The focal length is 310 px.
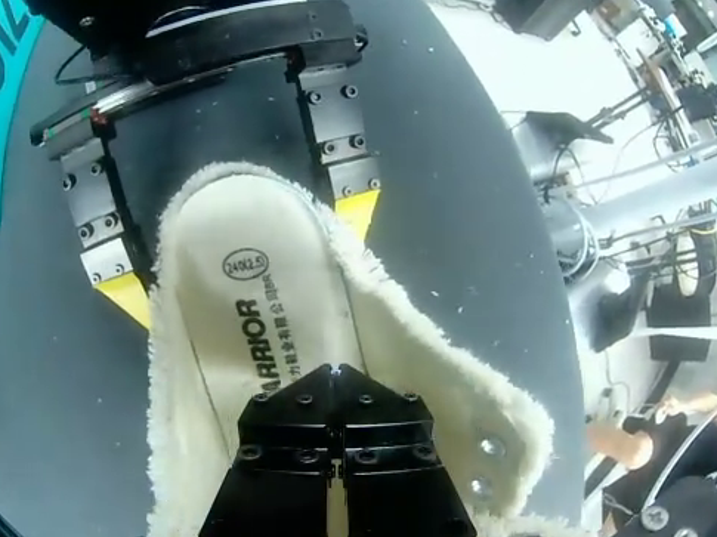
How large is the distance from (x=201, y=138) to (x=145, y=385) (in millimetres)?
147

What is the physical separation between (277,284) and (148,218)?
0.342ft

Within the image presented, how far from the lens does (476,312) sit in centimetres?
18.8

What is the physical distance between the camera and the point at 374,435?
0.242 ft

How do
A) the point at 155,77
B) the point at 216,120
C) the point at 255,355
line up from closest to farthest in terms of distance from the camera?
the point at 155,77, the point at 255,355, the point at 216,120

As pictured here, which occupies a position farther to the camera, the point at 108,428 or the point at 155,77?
the point at 108,428

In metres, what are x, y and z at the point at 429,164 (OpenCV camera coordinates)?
(0.049, -0.069, 0.200)

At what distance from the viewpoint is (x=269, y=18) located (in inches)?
3.20

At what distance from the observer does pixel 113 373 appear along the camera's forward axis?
125 mm

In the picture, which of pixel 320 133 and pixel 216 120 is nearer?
pixel 320 133

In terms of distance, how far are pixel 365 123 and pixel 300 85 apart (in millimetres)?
99

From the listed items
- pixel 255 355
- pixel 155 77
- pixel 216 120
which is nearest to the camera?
pixel 155 77

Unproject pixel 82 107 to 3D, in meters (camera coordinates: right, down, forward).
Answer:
(-0.098, -0.057, 0.068)

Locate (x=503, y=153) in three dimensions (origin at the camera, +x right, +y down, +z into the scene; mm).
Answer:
(121, -91, 225)

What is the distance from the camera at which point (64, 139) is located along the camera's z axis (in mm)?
68

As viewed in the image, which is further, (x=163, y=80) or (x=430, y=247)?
(x=430, y=247)

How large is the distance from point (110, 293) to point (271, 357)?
0.068 m

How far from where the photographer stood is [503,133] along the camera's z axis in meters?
0.230

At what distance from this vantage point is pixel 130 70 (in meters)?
0.070

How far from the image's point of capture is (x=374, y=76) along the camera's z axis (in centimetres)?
20.3

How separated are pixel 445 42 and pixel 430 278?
23.0 cm

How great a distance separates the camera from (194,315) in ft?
0.305

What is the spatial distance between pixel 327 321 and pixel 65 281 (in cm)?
15.9
